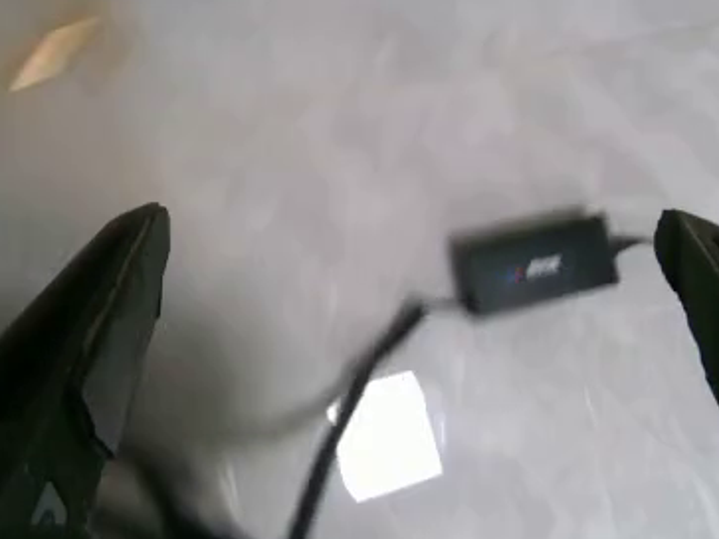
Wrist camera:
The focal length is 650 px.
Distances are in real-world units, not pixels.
Point (157, 429) lies at a distance from point (510, 78) of about 638 mm.
The distance from the camera to point (226, 532) is 769 mm.
Point (157, 429) appears at a camera distance of 764 mm.
The estimated distance from point (351, 167) to point (706, 456) is 610 mm.
Between point (201, 24) and point (642, 413), the distance is 764 mm.
